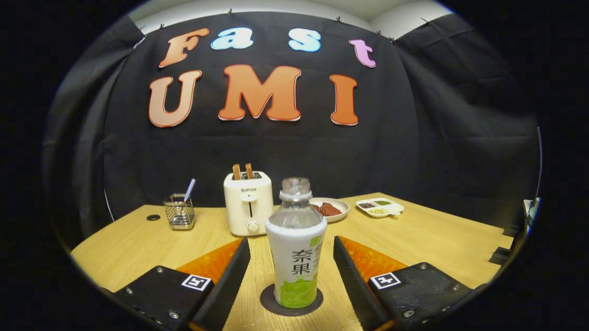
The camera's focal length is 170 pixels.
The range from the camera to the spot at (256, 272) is 25.4 cm.
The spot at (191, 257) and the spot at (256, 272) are 14.9 cm apart.
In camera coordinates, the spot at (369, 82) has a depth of 80.5 cm.
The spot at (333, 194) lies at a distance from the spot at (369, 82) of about 72.8 cm.
